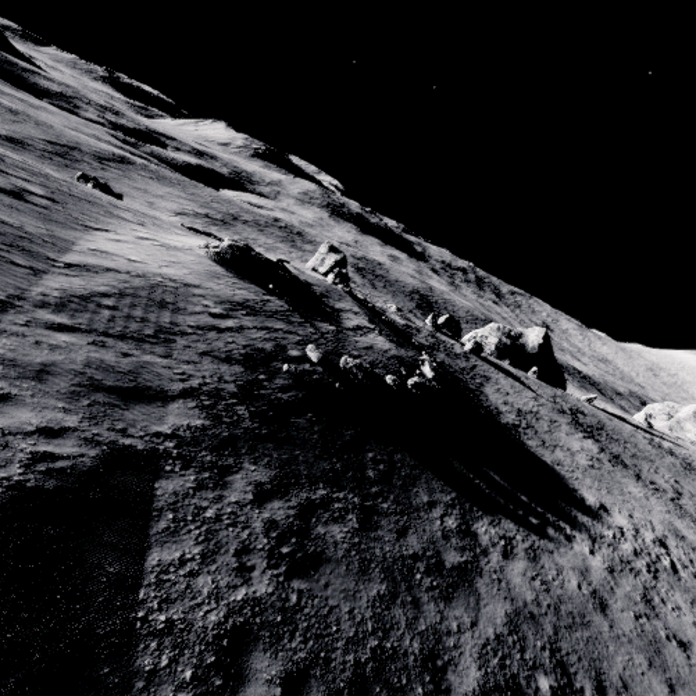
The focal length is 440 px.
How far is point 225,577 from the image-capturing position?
7265 millimetres

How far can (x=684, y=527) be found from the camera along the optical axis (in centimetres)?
2432

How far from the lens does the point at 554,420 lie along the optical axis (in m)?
33.1

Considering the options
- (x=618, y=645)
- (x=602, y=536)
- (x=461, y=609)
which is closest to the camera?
(x=461, y=609)

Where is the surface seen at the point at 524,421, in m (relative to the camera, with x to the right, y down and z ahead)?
(11.72, 4.93, 28.57)

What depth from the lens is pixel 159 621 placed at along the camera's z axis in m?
6.00

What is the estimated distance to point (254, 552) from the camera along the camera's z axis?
813cm

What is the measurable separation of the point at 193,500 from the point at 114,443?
1.88 metres

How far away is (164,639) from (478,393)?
25289 millimetres

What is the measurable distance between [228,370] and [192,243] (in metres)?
12.2

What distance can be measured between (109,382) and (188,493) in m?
3.63

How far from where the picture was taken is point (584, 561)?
601 inches

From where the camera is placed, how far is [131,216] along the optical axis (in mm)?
24628

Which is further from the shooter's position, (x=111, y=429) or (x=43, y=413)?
(x=111, y=429)

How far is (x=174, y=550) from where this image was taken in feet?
23.8

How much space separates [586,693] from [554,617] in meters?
2.14

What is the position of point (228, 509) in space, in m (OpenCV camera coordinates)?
(-2.38, 3.26, 8.87)

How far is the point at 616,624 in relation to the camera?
12.5 metres

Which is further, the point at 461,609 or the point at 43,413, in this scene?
the point at 461,609

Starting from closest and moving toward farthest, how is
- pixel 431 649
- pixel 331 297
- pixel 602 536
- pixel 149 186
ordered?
pixel 431 649 < pixel 602 536 < pixel 331 297 < pixel 149 186

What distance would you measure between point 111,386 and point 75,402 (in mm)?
1171

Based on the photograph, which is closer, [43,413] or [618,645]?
[43,413]

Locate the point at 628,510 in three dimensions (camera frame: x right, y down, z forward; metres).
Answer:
(15.11, 8.77, 22.59)
